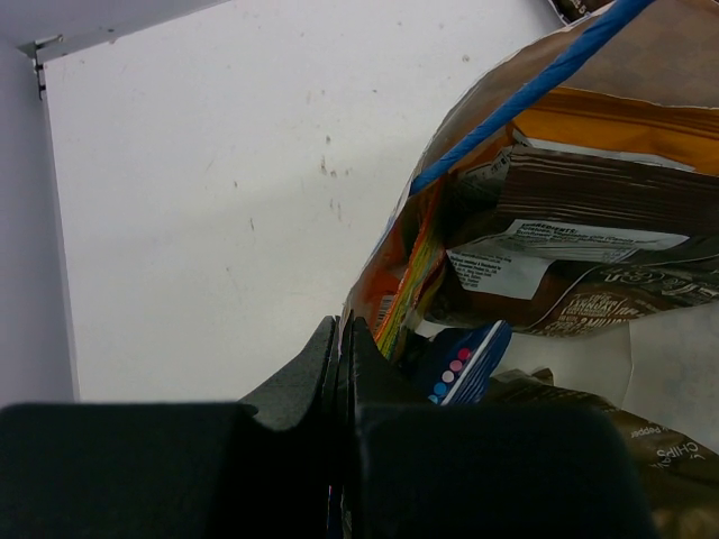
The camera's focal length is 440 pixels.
How far is point <303, 364> from where the picture was taken?
=> 4.2 inches
how far apart point <378, 146> and point <303, 364>
=> 14.5 inches
Distance of point <589, 135> from the lens?
=> 5.6 inches
Find out if point <378, 146> is farther than 40 inches from the camera
Answer yes or no.
=> no
Looking at this photo, what's the depth of point <16, 217>?
=> 18.2 inches
